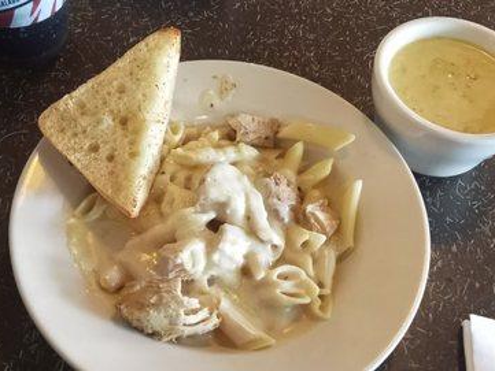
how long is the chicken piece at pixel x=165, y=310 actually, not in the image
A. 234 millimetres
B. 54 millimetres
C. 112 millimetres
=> B
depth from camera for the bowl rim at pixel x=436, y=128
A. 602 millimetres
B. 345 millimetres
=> A
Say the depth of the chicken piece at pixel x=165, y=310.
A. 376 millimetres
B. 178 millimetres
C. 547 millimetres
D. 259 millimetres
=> C
